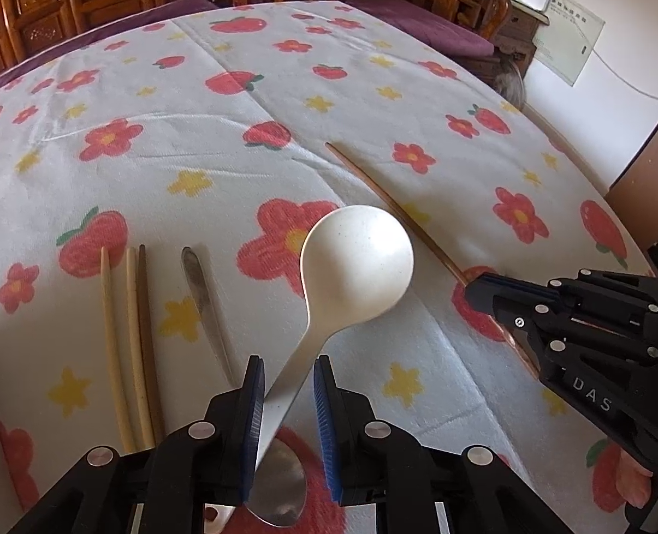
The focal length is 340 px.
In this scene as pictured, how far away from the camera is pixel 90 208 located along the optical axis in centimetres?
17.6

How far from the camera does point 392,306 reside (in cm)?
15.9

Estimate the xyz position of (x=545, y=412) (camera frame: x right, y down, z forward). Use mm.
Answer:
(132, 83, 156)

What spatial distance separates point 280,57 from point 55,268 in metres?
0.303

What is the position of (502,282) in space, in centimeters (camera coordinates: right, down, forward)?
(9.6, 0.8, 16.7)

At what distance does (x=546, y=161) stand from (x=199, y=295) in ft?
1.187

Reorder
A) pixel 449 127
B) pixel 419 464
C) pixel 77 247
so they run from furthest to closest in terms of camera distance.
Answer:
pixel 449 127, pixel 77 247, pixel 419 464

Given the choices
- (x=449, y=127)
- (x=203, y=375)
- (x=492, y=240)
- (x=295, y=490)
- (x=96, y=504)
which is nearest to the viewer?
(x=96, y=504)

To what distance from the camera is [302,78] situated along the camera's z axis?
29.0 cm

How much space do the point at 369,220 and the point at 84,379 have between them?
0.542ft

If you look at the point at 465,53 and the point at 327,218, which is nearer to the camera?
the point at 327,218

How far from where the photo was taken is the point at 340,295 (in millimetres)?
164

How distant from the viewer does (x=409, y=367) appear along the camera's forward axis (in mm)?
159

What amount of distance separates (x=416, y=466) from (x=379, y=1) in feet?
4.153

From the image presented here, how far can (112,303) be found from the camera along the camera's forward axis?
14.8 cm

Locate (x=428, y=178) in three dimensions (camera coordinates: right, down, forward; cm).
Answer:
(7.4, -6.6, 23.6)

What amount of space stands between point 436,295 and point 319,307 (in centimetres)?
7.1

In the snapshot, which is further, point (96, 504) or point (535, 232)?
point (535, 232)

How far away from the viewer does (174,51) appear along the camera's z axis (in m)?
0.305

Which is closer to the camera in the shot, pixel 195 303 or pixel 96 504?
pixel 96 504

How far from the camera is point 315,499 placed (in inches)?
4.71

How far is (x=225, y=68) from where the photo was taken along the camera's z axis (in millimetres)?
286

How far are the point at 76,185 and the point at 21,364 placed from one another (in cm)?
13.1
